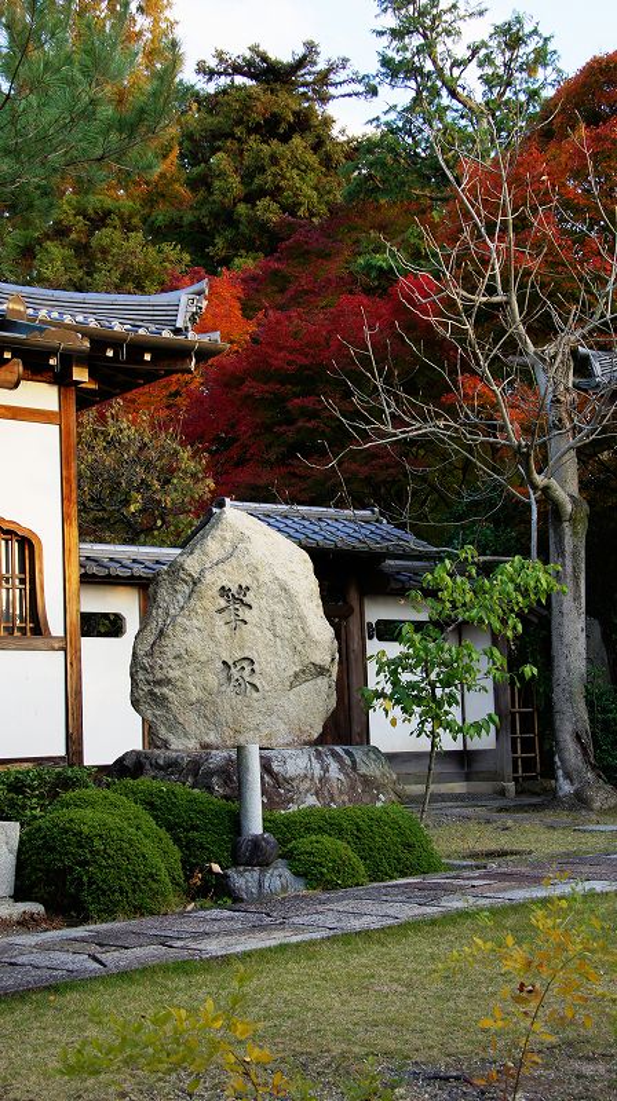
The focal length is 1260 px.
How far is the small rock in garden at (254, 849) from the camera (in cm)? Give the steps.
Opposite edges: (235, 849), (279, 849)
True span ≈ 28.6 cm
Span in pixels = 279 - 235 = 44 px
Distance = focal length * true span / span in pixels = 1260 * 28.6 / 44 = 819.0 cm
